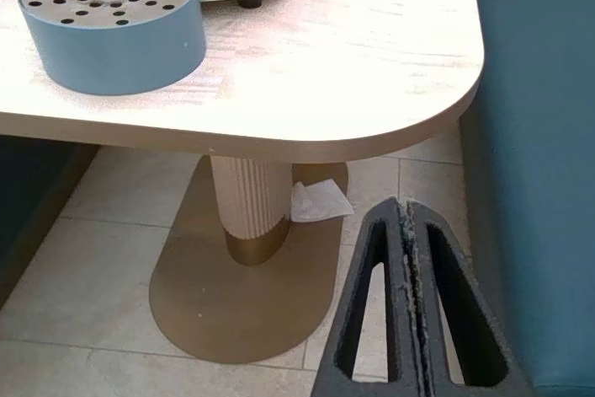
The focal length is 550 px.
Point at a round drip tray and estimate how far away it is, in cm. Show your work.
Position in the image: (112, 17)
Endpoints: (31, 33), (201, 11)
Span in pixels = sqrt((201 - 31)^2 + (33 - 11)^2) = 171 px
Real span ≈ 11.2 cm
Distance from the camera = focal length * real span / span in pixels = 550 * 11.2 / 171 = 36.0 cm
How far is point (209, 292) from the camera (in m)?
1.116
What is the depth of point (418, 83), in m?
0.410
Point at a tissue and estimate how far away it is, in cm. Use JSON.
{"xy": [320, 201], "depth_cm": 126.8}
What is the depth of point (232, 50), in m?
0.426
